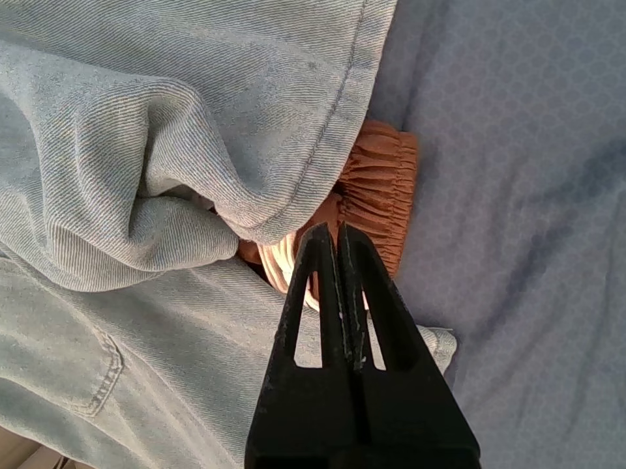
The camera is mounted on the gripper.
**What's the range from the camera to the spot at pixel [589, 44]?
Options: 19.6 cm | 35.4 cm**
19.6 cm

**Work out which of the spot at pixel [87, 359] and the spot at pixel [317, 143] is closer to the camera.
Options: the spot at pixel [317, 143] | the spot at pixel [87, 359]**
the spot at pixel [317, 143]

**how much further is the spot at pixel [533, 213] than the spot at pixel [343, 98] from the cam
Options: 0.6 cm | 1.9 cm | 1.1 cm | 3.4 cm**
3.4 cm

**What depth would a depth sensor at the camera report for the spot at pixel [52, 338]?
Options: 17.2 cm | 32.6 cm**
32.6 cm

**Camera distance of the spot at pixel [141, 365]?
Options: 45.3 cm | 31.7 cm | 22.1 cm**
31.7 cm

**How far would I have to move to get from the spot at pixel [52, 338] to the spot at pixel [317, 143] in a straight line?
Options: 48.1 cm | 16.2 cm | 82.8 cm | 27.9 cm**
27.9 cm

